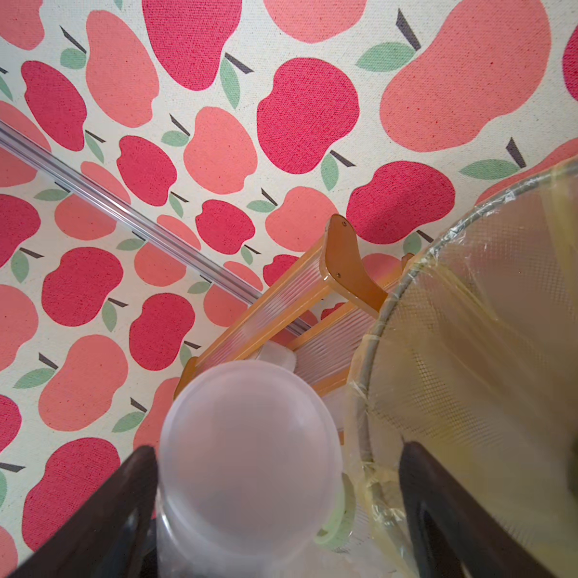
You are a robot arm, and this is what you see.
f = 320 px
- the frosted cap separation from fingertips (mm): 13
